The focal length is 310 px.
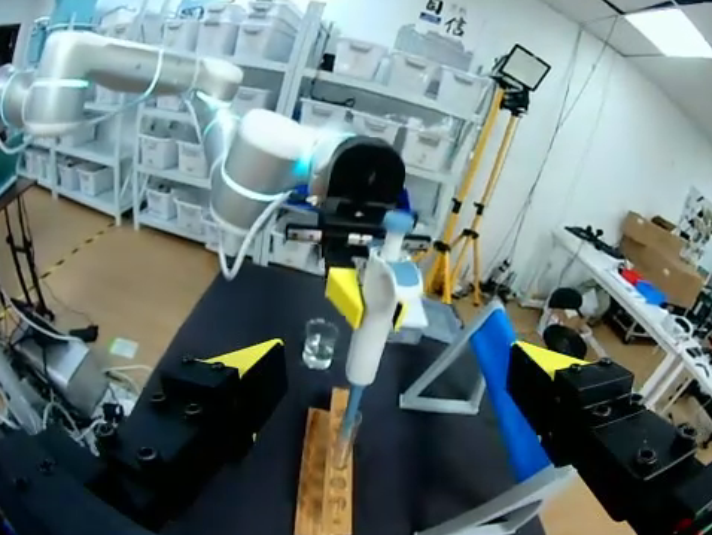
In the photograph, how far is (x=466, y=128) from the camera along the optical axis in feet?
6.39

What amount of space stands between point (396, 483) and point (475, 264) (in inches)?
79.68

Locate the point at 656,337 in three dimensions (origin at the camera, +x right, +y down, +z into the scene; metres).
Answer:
(1.593, 0.453, 1.092)

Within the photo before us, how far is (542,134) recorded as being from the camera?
82.24 inches

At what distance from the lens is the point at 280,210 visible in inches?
90.54

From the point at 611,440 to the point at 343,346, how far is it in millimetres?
650

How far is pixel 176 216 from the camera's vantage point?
221.7 centimetres

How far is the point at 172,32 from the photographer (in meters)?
1.43

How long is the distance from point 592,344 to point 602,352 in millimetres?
121

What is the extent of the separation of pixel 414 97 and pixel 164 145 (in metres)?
1.72

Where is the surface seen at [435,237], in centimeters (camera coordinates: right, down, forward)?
(53.4, -19.8, 206.0)

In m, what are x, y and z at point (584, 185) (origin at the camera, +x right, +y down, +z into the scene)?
(2.101, -0.722, 2.275)

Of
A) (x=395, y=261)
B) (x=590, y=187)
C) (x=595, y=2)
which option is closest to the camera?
(x=395, y=261)

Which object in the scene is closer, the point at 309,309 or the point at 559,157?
the point at 309,309

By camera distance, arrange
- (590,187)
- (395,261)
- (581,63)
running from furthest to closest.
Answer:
1. (590,187)
2. (581,63)
3. (395,261)

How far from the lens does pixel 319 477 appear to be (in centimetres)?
39.6

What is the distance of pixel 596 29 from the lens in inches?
57.27

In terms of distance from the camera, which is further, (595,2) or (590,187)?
(590,187)

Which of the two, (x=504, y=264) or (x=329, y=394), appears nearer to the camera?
(x=329, y=394)

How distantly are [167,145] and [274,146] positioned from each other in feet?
6.69

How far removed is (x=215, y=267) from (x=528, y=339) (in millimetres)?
2383

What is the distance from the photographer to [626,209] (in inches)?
91.93

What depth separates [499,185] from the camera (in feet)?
7.66
